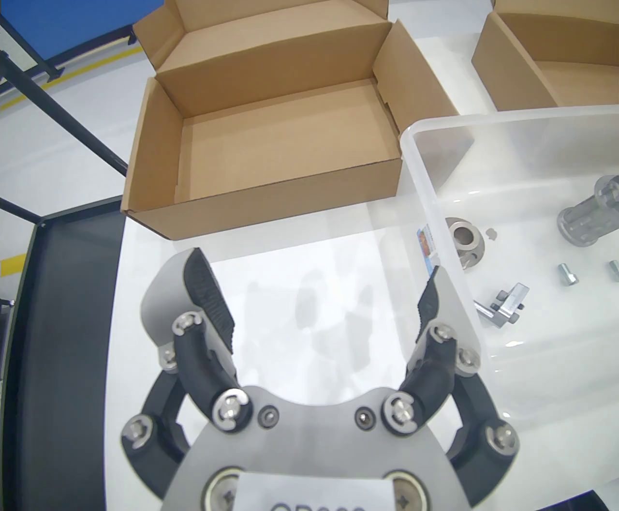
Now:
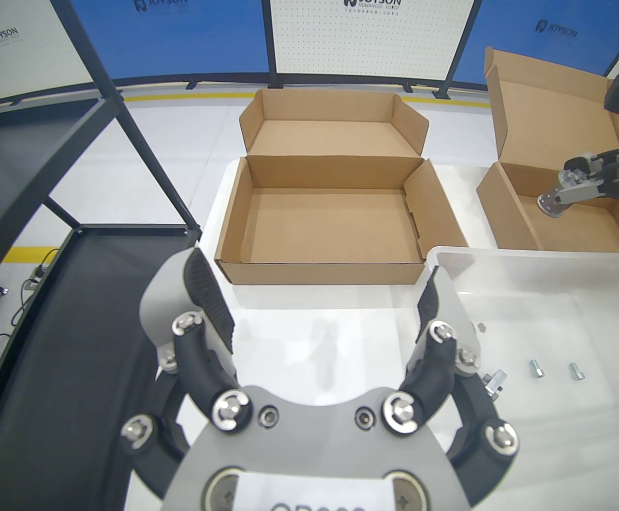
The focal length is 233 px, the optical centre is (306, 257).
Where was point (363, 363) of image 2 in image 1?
[340, 303]
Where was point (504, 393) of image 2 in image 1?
[526, 311]
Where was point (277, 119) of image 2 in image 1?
[202, 27]
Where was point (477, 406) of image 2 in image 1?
on the gripper
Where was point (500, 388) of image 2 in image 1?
[520, 306]
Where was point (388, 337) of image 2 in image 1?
[369, 267]
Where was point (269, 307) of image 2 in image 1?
[219, 258]
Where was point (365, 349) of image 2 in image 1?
[341, 286]
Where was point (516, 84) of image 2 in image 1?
out of view
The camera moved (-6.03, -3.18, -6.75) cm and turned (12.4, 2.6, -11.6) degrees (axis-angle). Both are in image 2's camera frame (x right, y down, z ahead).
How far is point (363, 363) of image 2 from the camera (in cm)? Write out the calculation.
Match in image 1: (340, 303)
Lens distortion: small
Without the rotation = (340, 303) rotated by (-12.4, -2.6, 11.6) degrees = (315, 363)
Disparity in x = 315 - 363 = -48 px
Pixels from centre = 315 - 306 = 9 px
Depth = (focal length * move right - pixels from centre * move ahead) / disparity = (233 * (-6.03) - 9 * (-6.75)) / (-48) = (-1404.99 - (-60.75)) / (-48) = -1344.24 / (-48) = 28.0 cm
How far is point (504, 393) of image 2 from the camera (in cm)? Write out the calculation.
Match in image 1: (526, 311)
Lens distortion: too large to triangulate
Estimated depth: about 26.5 cm
